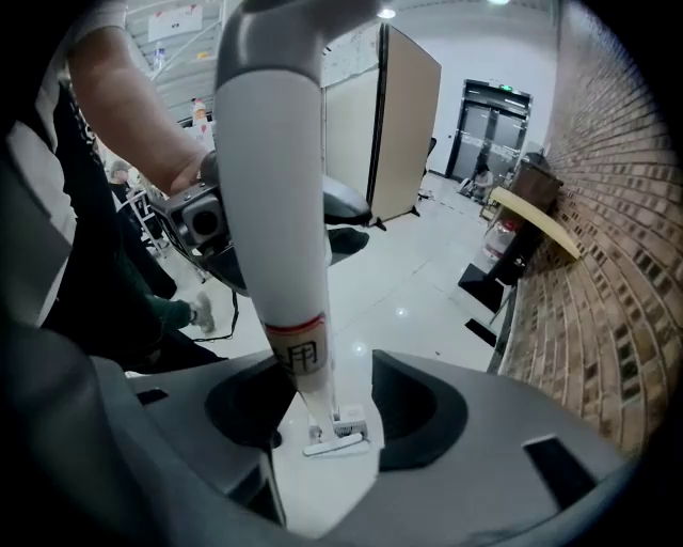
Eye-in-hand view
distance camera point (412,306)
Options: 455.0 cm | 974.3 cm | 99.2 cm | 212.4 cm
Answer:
99.2 cm
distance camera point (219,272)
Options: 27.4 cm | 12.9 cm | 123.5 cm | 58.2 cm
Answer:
12.9 cm
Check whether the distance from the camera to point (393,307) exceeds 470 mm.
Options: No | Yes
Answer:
Yes
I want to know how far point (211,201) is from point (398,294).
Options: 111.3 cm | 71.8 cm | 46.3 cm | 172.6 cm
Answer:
111.3 cm
